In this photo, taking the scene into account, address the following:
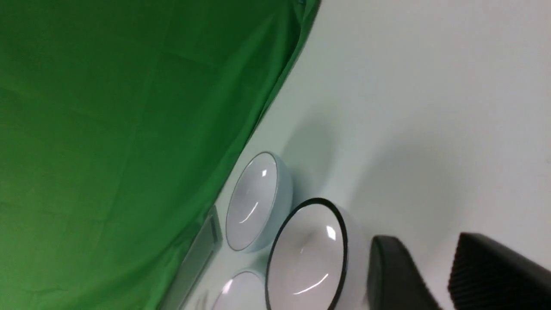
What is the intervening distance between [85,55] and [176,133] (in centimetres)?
17.5

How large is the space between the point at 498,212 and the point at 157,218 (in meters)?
0.601

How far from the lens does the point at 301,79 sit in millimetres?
582

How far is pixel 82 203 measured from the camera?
67.4 centimetres

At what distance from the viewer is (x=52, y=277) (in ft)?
2.385

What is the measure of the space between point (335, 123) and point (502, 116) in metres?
0.207

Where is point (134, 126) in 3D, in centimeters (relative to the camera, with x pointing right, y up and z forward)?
(-24.2, 5.7, 63.6)

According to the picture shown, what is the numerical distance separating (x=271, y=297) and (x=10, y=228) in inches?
21.92

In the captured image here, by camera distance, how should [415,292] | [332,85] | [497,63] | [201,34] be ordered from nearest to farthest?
[415,292], [497,63], [332,85], [201,34]

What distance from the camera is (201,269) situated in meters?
0.661

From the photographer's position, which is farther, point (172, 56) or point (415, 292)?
point (172, 56)

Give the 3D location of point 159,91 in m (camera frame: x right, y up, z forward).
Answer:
(-0.196, 0.113, 0.620)

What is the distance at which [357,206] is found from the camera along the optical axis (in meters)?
0.369

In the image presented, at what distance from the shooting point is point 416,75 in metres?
0.360

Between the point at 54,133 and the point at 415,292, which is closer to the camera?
the point at 415,292

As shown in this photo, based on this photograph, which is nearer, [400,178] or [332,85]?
[400,178]

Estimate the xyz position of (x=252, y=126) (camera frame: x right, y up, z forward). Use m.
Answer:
(-0.053, 0.061, 0.674)

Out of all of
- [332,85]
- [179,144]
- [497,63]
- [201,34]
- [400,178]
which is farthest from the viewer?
[179,144]

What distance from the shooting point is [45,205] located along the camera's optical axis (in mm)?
661

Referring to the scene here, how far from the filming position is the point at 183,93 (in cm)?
63.0

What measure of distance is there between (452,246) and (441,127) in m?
0.097

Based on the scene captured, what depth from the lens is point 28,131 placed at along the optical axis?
601 mm

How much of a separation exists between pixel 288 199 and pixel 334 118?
4.38 inches
